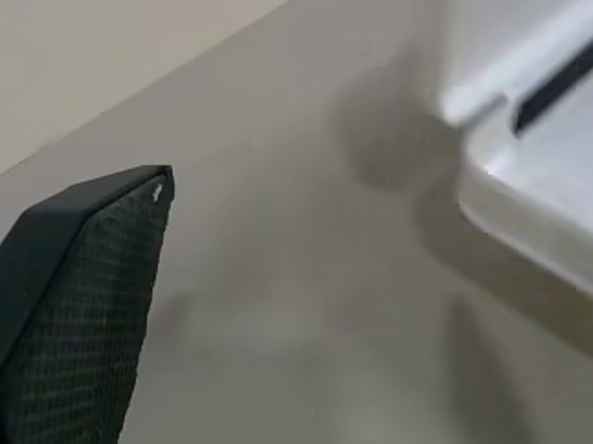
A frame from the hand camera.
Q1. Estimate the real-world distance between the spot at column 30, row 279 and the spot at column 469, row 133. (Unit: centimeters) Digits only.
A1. 14.9

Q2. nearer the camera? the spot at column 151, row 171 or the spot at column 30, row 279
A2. spot at column 30, row 279

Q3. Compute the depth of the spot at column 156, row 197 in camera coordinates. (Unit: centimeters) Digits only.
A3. 10.1

